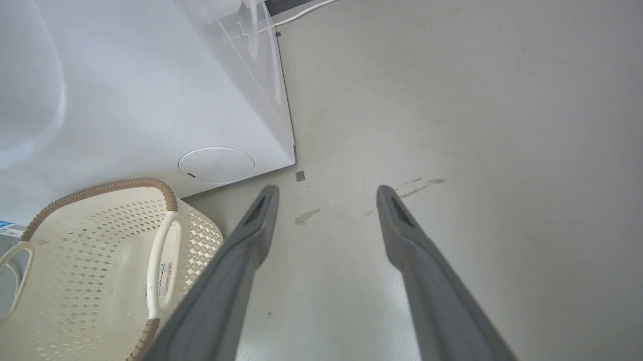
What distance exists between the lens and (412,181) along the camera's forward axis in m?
0.402

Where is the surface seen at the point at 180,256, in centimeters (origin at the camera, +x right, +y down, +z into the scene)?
(-16.4, 9.3, 28.9)

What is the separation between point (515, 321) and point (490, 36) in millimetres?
509

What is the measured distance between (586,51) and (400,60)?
0.330 m

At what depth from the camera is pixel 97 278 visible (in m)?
0.434

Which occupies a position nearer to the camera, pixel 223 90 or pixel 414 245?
pixel 414 245

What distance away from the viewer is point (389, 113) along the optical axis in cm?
46.8

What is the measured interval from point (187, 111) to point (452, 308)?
307mm

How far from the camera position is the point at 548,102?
1.294 feet

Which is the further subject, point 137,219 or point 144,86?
point 137,219

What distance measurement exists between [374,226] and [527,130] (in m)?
0.291

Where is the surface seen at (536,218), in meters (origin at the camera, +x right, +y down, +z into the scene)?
(0.302, 0.058, 0.332)

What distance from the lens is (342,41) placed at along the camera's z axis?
0.584 m

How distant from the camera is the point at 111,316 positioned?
42.2 centimetres

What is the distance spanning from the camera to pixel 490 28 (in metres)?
0.488

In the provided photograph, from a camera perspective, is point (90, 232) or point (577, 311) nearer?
point (577, 311)

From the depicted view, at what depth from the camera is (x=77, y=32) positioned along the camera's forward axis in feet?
0.614

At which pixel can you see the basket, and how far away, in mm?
(100, 250), 447 mm
